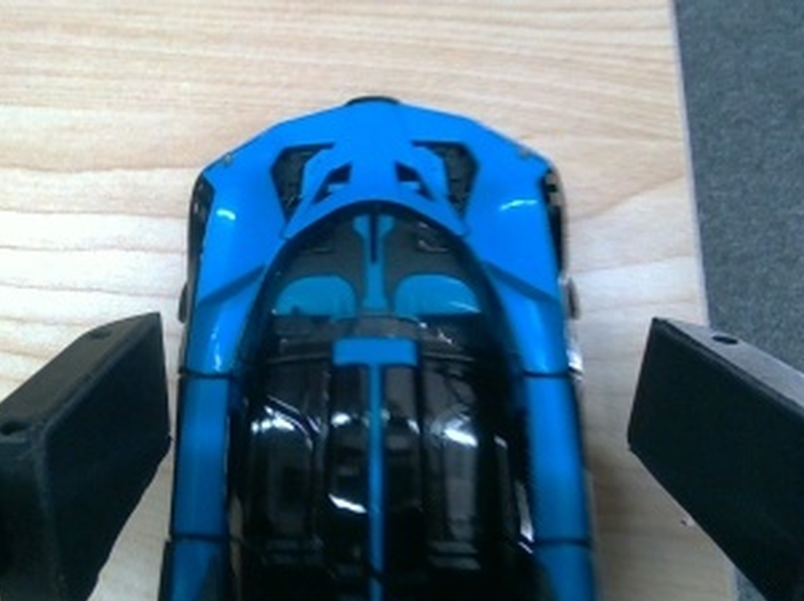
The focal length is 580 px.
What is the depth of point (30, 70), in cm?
15.2
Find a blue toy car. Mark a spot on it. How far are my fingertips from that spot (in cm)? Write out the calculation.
Where the fingertips would meet: pixel (386, 353), depth: about 11.2 cm
Blue toy car: pixel (383, 516), depth: about 7.1 cm
Forward = object depth - fingertip depth = 7.1 - 11.2 = -4.1 cm
Right of the fingertips: about -0.4 cm
Down from the fingertips: about 1.8 cm
Distance = sqrt(forward^2 + right^2 + down^2) = sqrt((-4.1)^2 + (-0.4)^2 + 1.8^2) = 4.5 cm
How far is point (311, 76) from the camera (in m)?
0.144
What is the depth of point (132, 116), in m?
0.144
